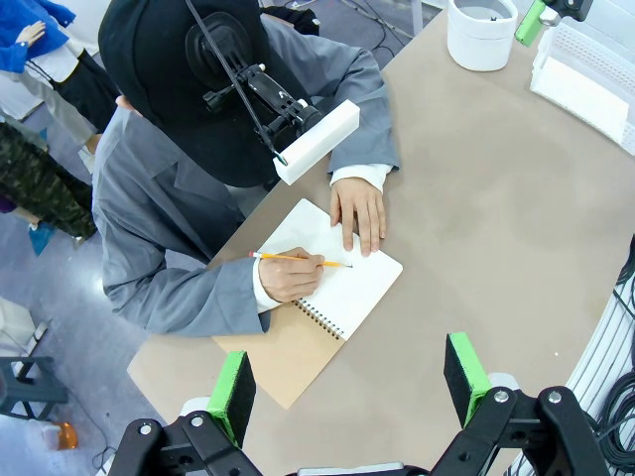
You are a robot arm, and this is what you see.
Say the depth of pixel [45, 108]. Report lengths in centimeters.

246.4cm, roughly.

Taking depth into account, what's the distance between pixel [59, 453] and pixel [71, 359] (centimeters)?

61.4cm or so.

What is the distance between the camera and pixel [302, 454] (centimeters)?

I'd say 47.7cm.

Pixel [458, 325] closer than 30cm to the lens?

No.

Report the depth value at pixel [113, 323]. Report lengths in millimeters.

About 1592mm.

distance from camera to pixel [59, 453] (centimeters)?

Roughly 141.3cm.

